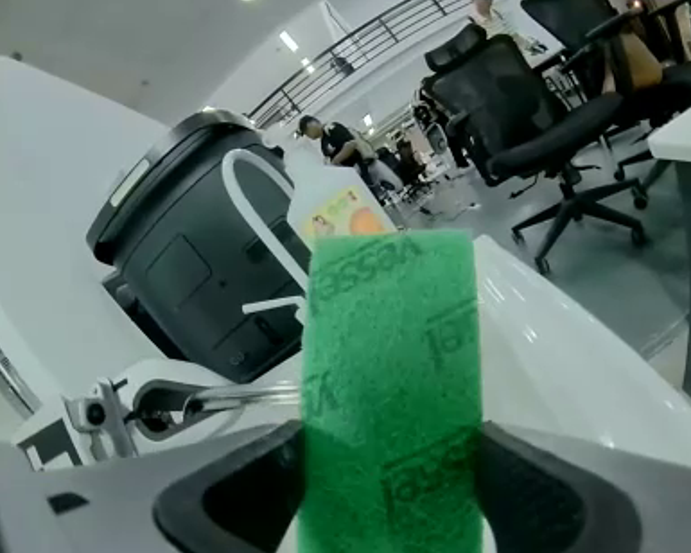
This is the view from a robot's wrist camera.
straight-line distance the point at <589, 115> to the point at <516, 507> (cm) = 107.9
estimated depth of the point at <516, 507> (cm) = 5.9
the point at <481, 97> z-depth (cm) = 99.6
range to the point at <307, 351> (cm) = 10.4
the point at <589, 115> distance to camera (cm) = 59.2
the point at <462, 74> depth (cm) = 103.0
the point at <318, 455> depth (cm) = 9.4
the point at <428, 361> depth value (cm) = 9.5
